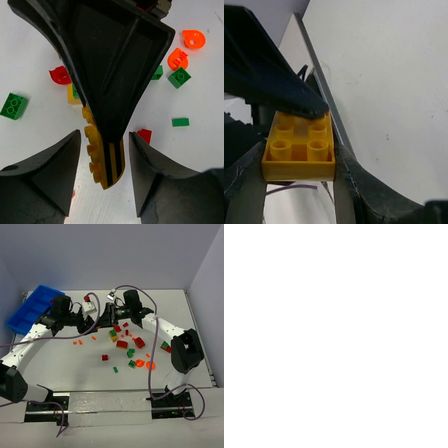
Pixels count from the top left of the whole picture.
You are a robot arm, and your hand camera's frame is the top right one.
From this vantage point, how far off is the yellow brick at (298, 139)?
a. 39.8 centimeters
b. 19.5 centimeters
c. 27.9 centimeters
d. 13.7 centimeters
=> d. 13.7 centimeters
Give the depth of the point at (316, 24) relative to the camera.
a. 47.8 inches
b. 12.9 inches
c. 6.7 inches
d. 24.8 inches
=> d. 24.8 inches
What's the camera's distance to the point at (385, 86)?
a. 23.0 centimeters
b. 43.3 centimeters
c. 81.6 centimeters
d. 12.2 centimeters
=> b. 43.3 centimeters
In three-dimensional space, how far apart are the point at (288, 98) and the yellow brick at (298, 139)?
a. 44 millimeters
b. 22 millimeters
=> b. 22 millimeters
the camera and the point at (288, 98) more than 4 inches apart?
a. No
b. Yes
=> b. Yes
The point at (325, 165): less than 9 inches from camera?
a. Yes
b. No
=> a. Yes
